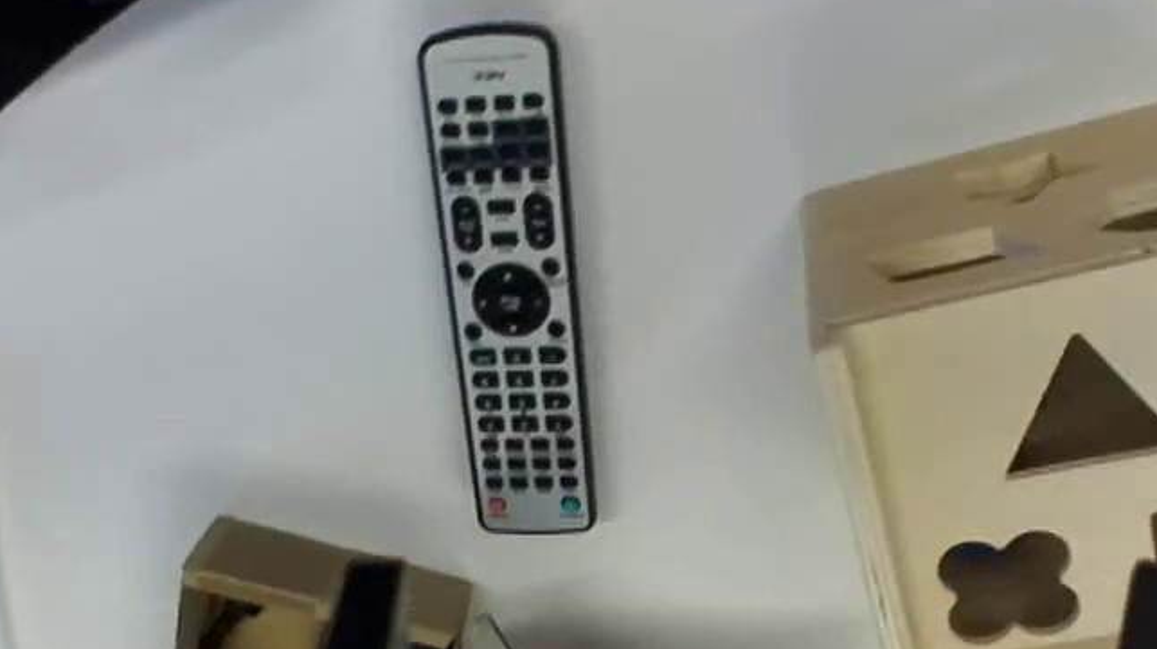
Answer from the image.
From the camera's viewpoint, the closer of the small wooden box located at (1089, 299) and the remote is the small wooden box.
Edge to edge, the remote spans 4.9 cm.
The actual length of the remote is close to 20.4 cm.
